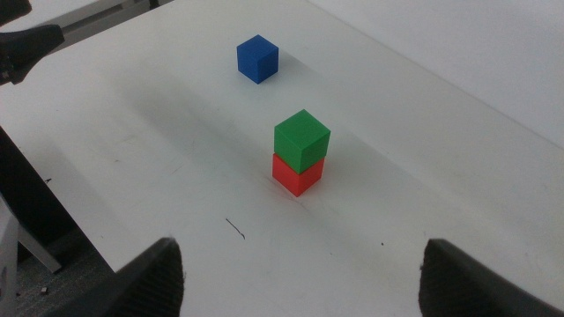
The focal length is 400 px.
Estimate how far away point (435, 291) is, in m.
0.11
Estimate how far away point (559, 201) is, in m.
0.57
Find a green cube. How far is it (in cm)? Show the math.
Position in the image: (302, 133)
Edges: (283, 159), (319, 121)
Span in the image = √((319 − 283)² + (159 − 121)²) = 52 px
Real span ≈ 6.5 cm
Distance from the camera = focal length × real span ÷ span in the image = 400 × 6.5 ÷ 52 = 50.0 cm
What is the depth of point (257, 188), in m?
0.56
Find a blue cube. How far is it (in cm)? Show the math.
Position in the image: (257, 51)
Edges: (238, 45), (276, 71)
Span in the image = √((276 − 238)² + (71 − 45)²) = 46 px
Real span ≈ 7.6 cm
Distance from the camera = focal length × real span ÷ span in the image = 400 × 7.6 ÷ 46 = 66.1 cm
